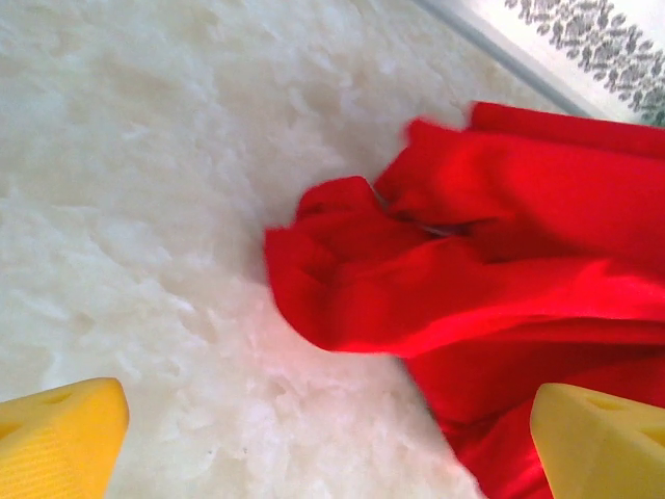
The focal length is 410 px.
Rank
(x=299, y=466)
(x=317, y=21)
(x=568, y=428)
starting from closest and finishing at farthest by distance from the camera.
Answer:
(x=568, y=428) < (x=299, y=466) < (x=317, y=21)

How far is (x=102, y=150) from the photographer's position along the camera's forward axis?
25.4 centimetres

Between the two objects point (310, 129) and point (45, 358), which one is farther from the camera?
point (310, 129)

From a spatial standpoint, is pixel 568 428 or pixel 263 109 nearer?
pixel 568 428

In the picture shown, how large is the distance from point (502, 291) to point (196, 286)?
0.178 m

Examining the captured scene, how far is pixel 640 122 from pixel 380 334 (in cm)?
64.9

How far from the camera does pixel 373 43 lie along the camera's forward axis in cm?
40.9

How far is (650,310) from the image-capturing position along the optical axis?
0.597ft

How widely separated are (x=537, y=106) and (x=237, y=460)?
0.544 m

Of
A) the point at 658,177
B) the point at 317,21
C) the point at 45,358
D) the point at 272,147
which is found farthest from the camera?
the point at 317,21

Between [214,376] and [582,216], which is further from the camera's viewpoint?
[214,376]

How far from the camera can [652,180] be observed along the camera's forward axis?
19.0 cm

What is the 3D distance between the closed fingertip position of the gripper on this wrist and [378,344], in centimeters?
12.1

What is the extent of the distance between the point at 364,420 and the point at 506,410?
9.5cm

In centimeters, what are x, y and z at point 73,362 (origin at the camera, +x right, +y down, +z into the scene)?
(-13.5, 5.8, 21.6)

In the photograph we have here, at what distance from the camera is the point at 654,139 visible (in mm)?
199

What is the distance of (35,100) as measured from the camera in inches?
9.58

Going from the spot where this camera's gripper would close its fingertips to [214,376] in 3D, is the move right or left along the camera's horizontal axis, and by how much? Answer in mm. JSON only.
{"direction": "left", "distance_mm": 68}

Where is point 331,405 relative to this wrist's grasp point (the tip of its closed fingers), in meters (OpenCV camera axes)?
(0.004, 0.071, 0.186)

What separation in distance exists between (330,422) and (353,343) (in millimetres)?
92

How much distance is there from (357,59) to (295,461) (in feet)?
1.141

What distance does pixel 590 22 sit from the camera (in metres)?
0.496

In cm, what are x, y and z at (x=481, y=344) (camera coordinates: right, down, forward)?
(9.9, 5.8, 25.8)

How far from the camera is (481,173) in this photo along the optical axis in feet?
0.711

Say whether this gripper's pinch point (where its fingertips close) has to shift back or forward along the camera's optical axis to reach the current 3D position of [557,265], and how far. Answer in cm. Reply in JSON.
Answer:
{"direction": "forward", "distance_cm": 9.5}

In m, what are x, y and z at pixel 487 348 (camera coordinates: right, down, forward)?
(0.102, 0.060, 0.256)

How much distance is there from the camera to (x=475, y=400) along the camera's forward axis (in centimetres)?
27.0
